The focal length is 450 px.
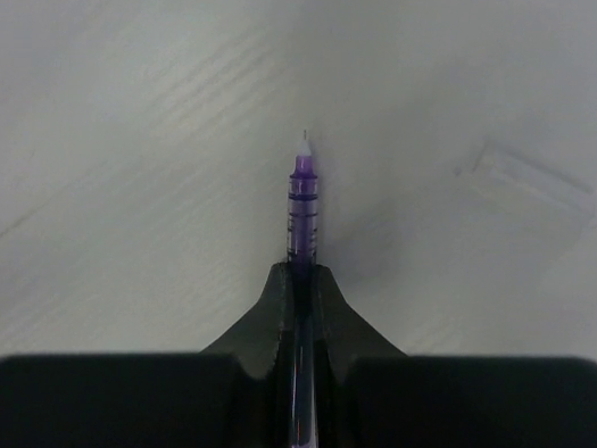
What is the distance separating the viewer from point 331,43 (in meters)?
0.134

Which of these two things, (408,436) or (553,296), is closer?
(408,436)

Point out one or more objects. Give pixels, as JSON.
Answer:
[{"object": "faint clear cap", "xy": [532, 181]}]

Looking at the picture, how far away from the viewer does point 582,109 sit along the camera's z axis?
13.4 cm

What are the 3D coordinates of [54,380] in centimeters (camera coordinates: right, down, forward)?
(-1.8, 1.2, 3.4)

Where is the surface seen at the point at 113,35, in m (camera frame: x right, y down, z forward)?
(-0.057, -0.058, 0.137)

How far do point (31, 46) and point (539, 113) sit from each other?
0.160 m

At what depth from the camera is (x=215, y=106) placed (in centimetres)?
14.0

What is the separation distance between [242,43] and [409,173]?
0.216ft

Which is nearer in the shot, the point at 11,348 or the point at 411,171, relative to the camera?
the point at 411,171

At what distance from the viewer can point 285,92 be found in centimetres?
13.8

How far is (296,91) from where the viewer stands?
0.451 feet

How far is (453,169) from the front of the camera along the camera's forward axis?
14.0 cm

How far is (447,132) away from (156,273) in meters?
0.107

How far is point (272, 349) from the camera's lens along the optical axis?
0.079m

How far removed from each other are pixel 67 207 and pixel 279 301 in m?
0.088

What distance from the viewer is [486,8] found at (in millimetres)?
129

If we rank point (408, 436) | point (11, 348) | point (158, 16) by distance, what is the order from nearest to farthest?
point (408, 436) → point (158, 16) → point (11, 348)
